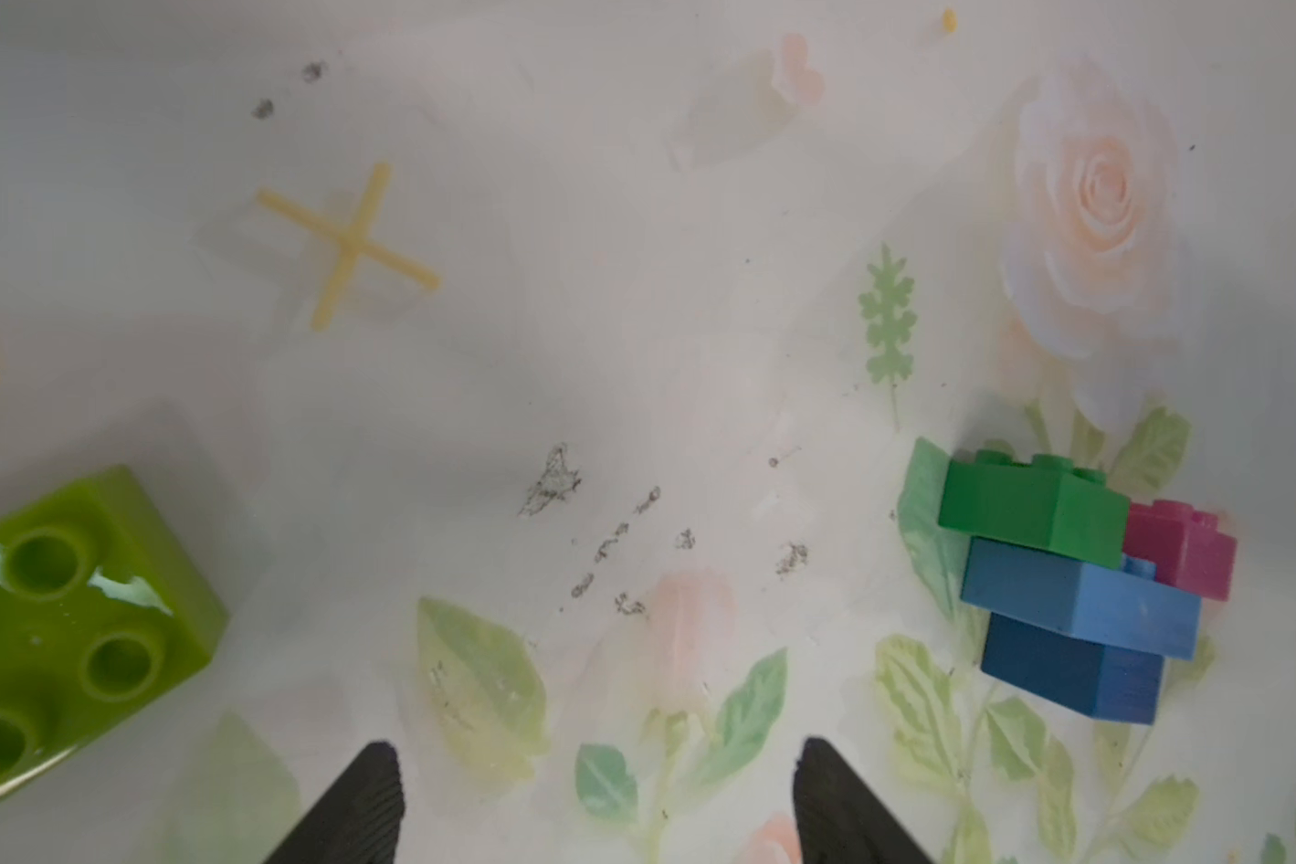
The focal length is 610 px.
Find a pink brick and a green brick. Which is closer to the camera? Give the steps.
Pink brick: pixel (1173, 533), depth: about 18.7 cm
Green brick: pixel (47, 625), depth: about 8.5 cm
Compare the depths: 8.5 < 18.7
Closer: green brick
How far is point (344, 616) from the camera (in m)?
0.12
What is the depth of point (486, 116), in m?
0.13
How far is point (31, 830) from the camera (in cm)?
10.1
